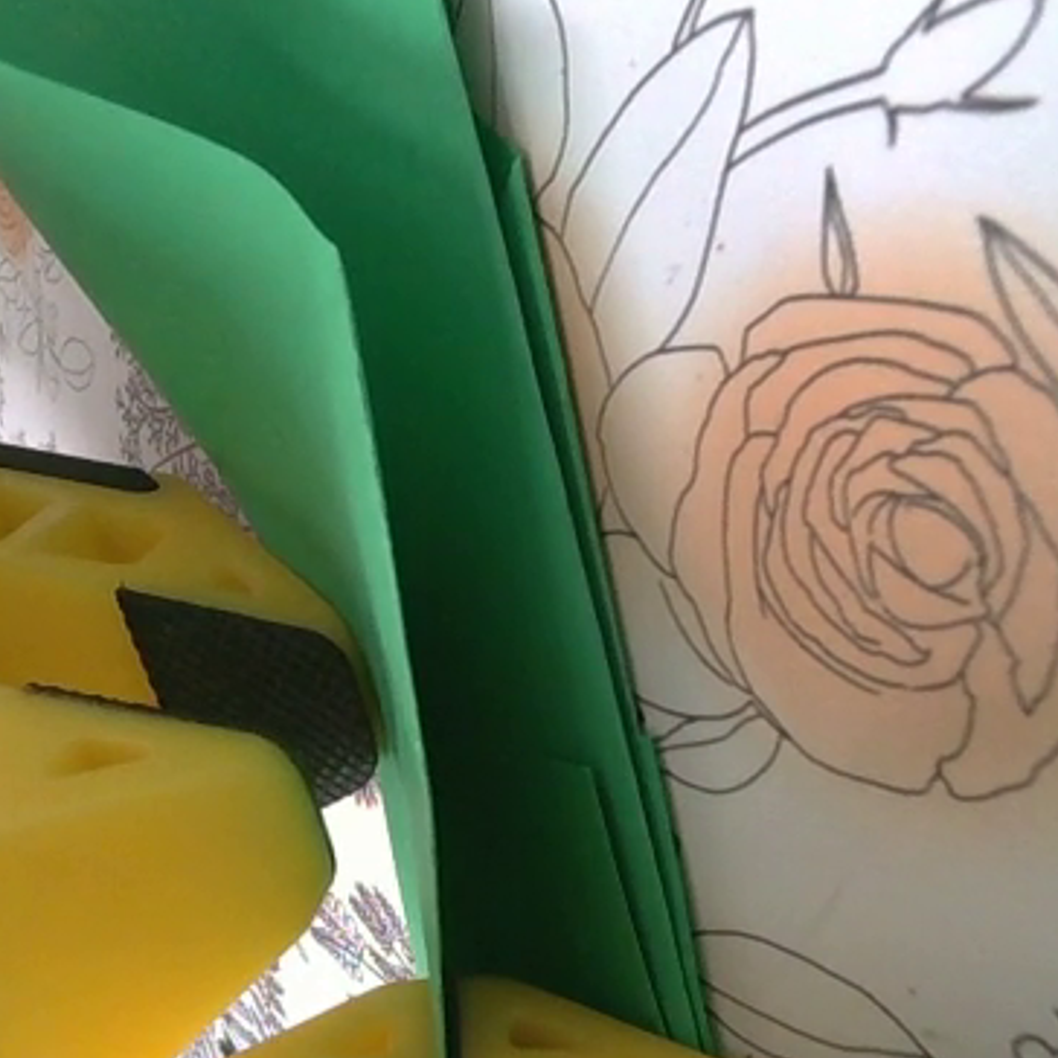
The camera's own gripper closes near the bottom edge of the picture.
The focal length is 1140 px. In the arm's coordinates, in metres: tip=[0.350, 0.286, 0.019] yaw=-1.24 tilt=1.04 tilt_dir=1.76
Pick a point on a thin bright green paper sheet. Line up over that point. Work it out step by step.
Thin bright green paper sheet: at (210, 91)
Spot straight below the gripper: (450, 1033)
Error right in the image ~ -0.033 m
Error up in the image ~ 0.075 m
Image right, in the arm's axes = (cos(yaw), sin(yaw)) = (cos(-1.24), sin(-1.24)) = (0.325, -0.946)
Image up, in the arm's axes = (-sin(yaw), cos(yaw)) = (0.946, 0.325)
Move = error right * image right + error up * image up = -0.033 * (0.325, -0.946) + 0.075 * (0.946, 0.325) = (0.060, 0.056) m
Goal = tip + move = (0.350, 0.286) + (0.060, 0.056) = (0.410, 0.342) m
Length of the move = sqrt(0.060**2 + 0.056**2) = 0.082 m
Lined up already (within 0.02 m)? 0.082 >= 0.02, so no
